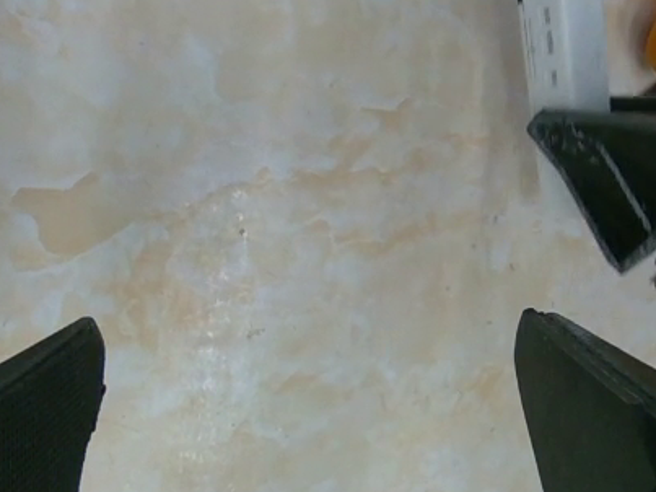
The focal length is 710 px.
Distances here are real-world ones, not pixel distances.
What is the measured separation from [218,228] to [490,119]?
155mm

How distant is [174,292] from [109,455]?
6.9 centimetres

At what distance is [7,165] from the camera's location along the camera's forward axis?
24.6 centimetres

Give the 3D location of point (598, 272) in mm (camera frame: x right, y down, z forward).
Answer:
(158, 16, 414)

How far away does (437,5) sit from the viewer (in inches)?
13.05

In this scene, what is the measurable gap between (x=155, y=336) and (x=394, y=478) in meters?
0.149

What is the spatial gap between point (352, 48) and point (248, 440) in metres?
0.179

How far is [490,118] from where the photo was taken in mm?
357

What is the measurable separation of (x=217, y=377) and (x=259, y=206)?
2.93 inches

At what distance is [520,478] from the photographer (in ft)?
1.319

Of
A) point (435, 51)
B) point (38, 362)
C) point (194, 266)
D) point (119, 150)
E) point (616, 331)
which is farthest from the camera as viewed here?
point (616, 331)

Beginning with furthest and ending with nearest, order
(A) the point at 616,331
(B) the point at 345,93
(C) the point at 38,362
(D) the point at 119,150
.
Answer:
(A) the point at 616,331 > (B) the point at 345,93 > (D) the point at 119,150 > (C) the point at 38,362

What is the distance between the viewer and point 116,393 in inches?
10.89

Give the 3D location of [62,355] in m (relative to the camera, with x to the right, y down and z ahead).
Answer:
(-0.045, 0.019, 0.118)

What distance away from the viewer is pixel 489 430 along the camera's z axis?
0.385m

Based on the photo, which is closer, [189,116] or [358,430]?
[189,116]

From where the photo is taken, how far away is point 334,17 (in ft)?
1.001

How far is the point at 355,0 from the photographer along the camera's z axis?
0.309m

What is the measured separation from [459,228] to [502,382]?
0.303 feet

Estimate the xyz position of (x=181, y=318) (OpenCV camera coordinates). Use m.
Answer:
(-0.060, 0.029, 0.287)

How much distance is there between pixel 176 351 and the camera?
0.287 m

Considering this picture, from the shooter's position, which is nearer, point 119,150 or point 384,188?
point 119,150

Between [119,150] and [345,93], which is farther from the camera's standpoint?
[345,93]
